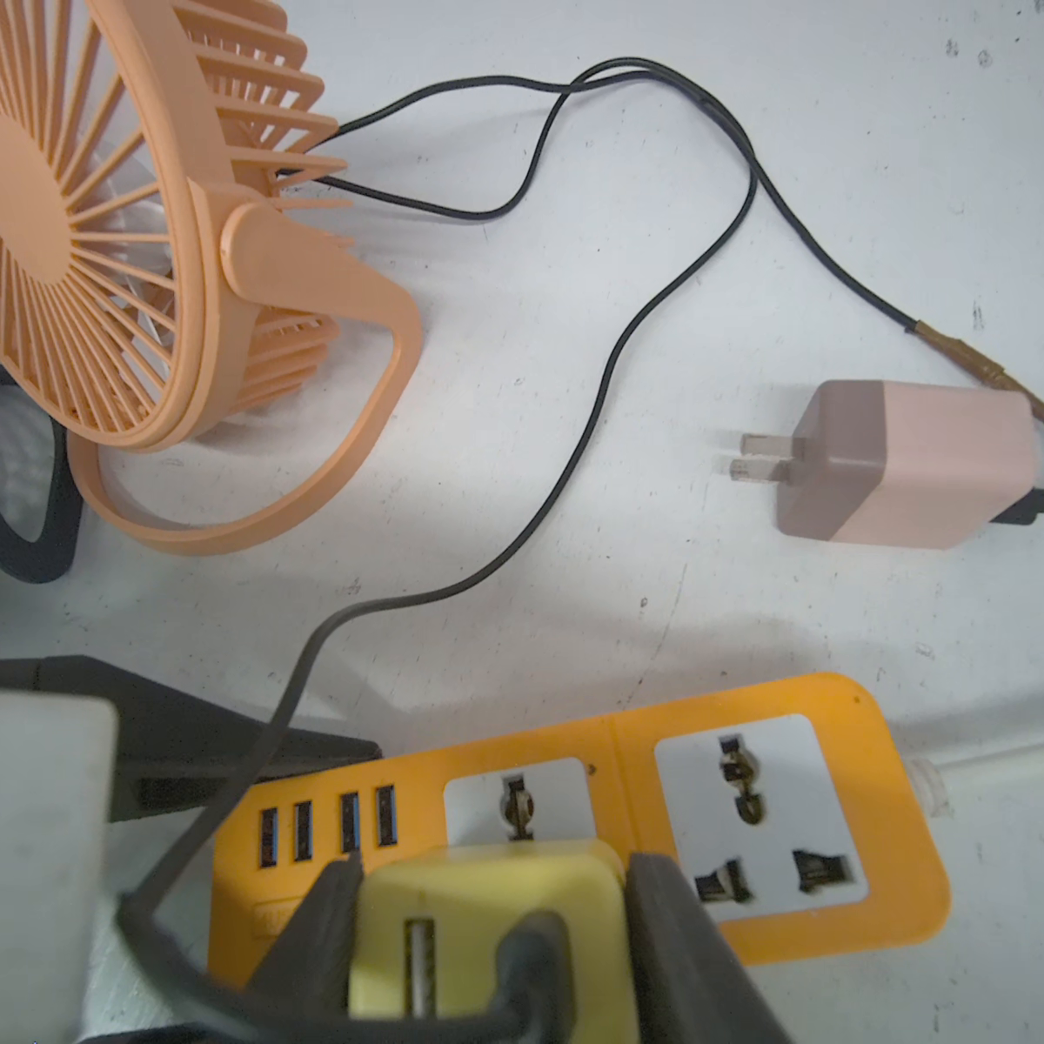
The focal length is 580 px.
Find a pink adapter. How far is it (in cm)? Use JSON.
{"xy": [920, 465], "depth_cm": 14.3}
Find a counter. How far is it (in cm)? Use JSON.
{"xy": [577, 578], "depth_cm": 18.0}
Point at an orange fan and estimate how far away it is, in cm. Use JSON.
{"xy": [61, 225], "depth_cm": 15.3}
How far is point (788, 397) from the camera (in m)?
0.188
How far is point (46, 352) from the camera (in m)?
0.178
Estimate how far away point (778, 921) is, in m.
0.116
